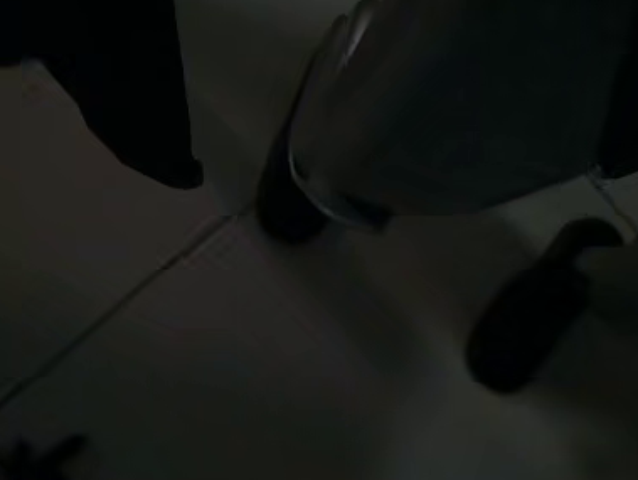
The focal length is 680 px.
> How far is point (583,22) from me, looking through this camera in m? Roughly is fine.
It's about 0.14 meters away.
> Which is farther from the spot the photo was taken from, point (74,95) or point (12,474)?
Farther: point (12,474)
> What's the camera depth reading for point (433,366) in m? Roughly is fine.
0.59 meters.
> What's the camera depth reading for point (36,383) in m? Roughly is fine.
It's 0.56 meters away.
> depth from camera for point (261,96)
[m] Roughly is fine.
0.60 meters or so.
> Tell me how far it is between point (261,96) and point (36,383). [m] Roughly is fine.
Around 0.30 meters.
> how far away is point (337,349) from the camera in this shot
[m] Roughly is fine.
Roughly 0.58 meters from the viewpoint.
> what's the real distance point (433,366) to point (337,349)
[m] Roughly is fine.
The distance is about 0.08 meters.
